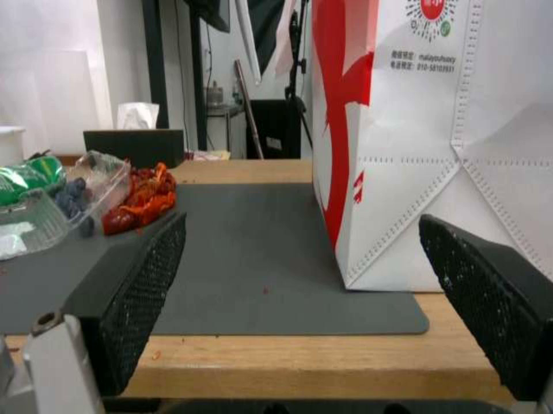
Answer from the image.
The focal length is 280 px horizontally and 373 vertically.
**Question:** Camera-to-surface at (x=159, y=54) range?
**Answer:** About 0.927 m

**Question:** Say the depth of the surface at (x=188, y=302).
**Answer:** About 0.257 m

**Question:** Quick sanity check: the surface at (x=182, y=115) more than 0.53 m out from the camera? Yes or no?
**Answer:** Yes

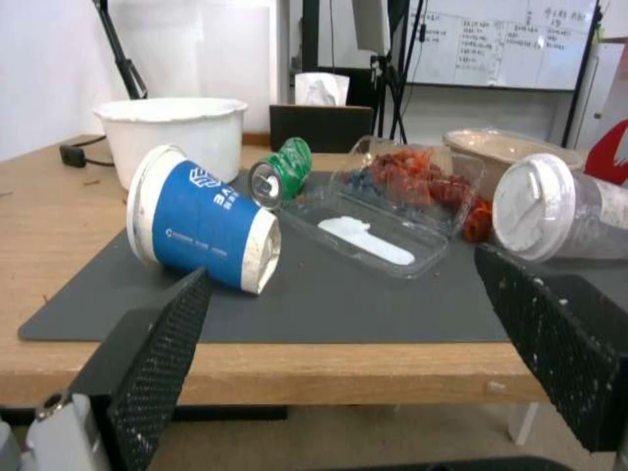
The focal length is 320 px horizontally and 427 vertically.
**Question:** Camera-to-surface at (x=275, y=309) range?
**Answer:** About 0.271 m

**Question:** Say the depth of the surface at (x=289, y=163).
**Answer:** About 0.452 m

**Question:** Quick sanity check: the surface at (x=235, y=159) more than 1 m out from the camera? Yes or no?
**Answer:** No

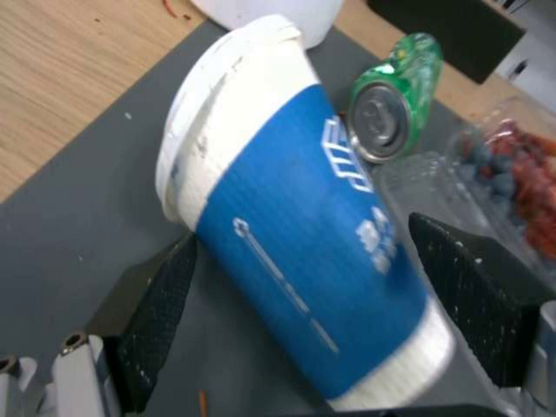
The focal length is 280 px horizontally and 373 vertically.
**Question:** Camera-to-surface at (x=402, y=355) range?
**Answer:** About 0.103 m

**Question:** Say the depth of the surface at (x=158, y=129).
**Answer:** About 0.186 m

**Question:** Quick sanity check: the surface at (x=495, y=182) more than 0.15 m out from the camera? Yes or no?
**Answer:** Yes

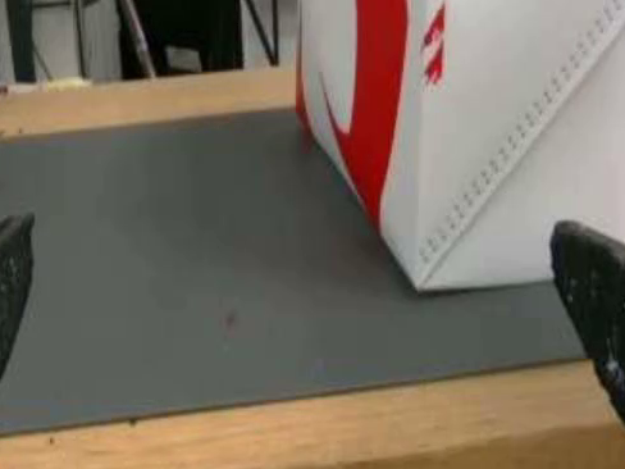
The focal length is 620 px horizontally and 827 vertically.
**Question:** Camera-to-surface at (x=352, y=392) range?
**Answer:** About 0.210 m

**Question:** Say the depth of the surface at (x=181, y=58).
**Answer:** About 2.767 m

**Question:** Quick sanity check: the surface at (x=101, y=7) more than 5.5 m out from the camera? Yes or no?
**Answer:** No

